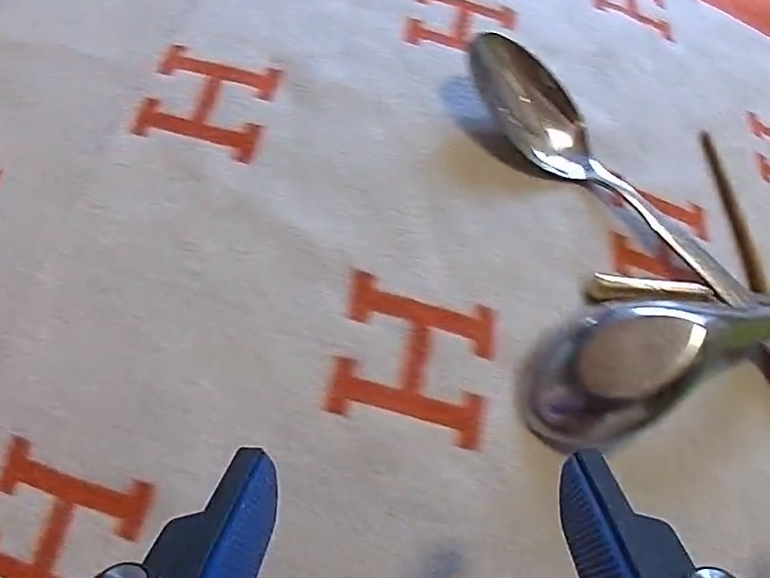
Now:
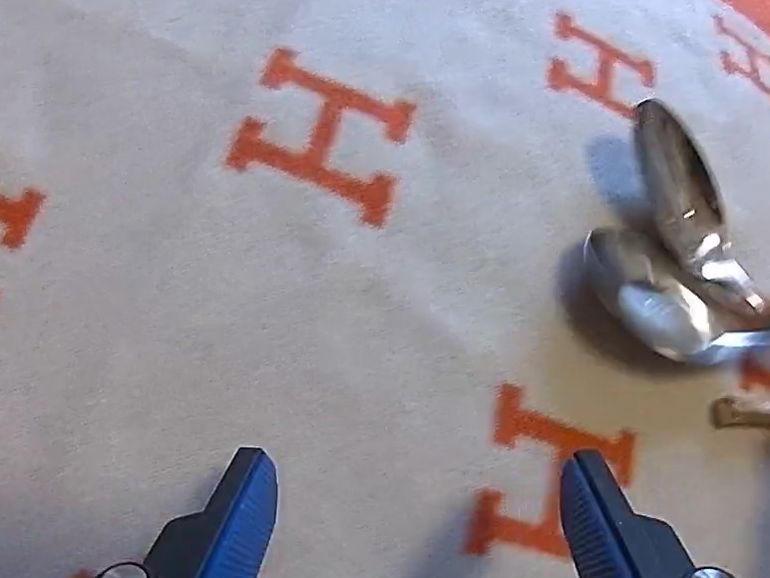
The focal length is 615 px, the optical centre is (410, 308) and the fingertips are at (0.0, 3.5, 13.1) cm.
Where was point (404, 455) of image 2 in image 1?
[267, 330]
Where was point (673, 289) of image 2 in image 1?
[532, 188]
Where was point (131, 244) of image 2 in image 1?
[59, 195]
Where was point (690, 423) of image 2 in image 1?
[557, 300]
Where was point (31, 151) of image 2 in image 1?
out of view
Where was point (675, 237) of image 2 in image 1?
[526, 143]
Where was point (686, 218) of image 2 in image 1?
[535, 126]
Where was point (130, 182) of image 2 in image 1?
[60, 154]
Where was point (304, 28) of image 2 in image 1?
[194, 28]
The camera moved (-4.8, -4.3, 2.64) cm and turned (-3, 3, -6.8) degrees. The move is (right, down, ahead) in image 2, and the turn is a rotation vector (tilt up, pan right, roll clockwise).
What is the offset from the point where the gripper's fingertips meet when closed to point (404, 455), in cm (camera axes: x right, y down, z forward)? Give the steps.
Same point in image 1: (267, 330)
Lens distortion: small
Without the rotation = (267, 330) rotated by (3, -3, 6.8) degrees = (233, 279)
Parallax in y = 279 - 455 = -176 px
Pixels from centre = 279 - 308 = -29 px
Depth = (focal length · move down - pixels from centre · move ahead) / parallax = (615 · (-4.3) - (-29) · 2.64) / (-176) = (-2644.5 - (-76.56)) / (-176) = -2567.94 / (-176) = 14.6 cm
Right of the camera = (x - centre x) · depth / focal length = (404 - 410) · 14.6 / 615 = -0.1 cm
Down from the camera = (y - centre y) · depth / focal length = (455 - 308) · 14.6 / 615 = 3.5 cm
From the fingertips = (right, down, depth) - fingertips = (-0.1, 3.5, 14.6) - (0.0, 3.5, 13.1) = (-0.1, 0.0, 1.5) cm
Between the fingers? maybe
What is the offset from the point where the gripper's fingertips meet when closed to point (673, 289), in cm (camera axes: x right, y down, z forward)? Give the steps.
Same point in image 1: (532, 188)
Lens distortion: too large to triangulate
Depth by eye ≈ 17.0 cm
Right of the camera ≈ 7.8 cm
Down from the camera ≈ -0.6 cm
From the fingertips = (right, down, depth) - fingertips = (7.8, -0.6, 17.0) - (0.0, 3.5, 13.1) = (7.8, -4.1, 3.9) cm
Between the fingers? no
